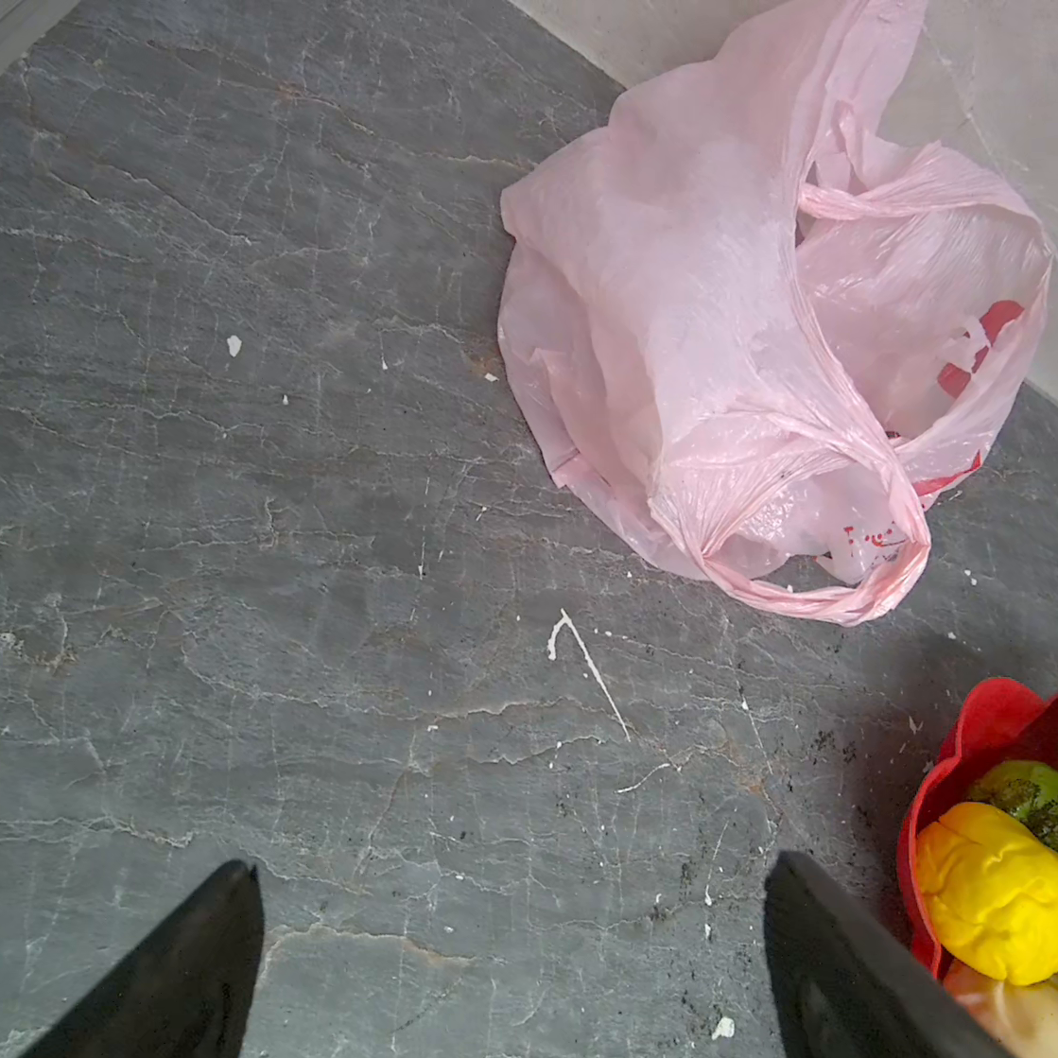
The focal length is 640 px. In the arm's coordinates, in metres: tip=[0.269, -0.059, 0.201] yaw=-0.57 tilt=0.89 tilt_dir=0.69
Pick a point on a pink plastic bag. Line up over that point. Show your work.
Pink plastic bag: at (741, 322)
Spot straight below the gripper: (341, 842)
Gap right in the picture: about 0.123 m
Gap up in the picture: about 0.179 m
Picture right, in the arm's axes = (cos(yaw), sin(yaw)) = (cos(-0.57), sin(-0.57)) = (0.842, -0.540)
Picture up, in the arm's axes = (-sin(yaw), cos(yaw)) = (0.540, 0.842)
Move = gap right * picture right + gap up * picture up = 0.123 * (0.842, -0.540) + 0.179 * (0.540, 0.842) = (0.200, 0.084) m
Goal = tip + move = (0.269, -0.059) + (0.200, 0.084) = (0.469, 0.025) m
Length of the move = sqrt(0.200^2 + 0.084^2) = 0.217 m
Lined up before moving (within 0.02 m)? 0.217 >= 0.02, so no
